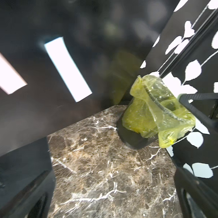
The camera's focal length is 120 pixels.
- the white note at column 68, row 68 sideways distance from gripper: 5.4 centimeters to the left
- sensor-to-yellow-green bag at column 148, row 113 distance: 47.1 centimeters
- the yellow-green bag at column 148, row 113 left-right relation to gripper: Right
